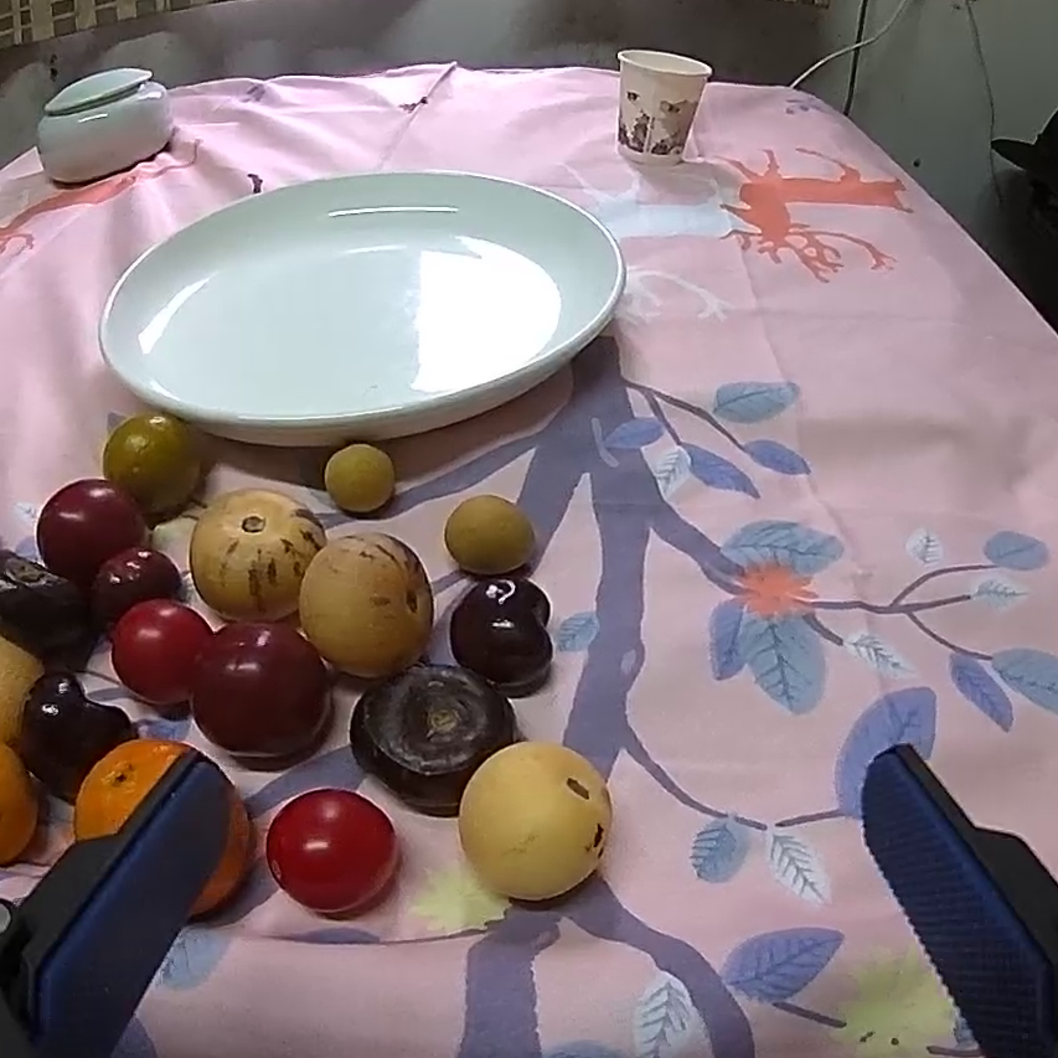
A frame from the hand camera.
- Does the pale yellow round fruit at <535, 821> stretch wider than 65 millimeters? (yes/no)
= no
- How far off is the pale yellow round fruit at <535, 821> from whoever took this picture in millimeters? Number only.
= 165
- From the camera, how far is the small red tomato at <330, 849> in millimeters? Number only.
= 162
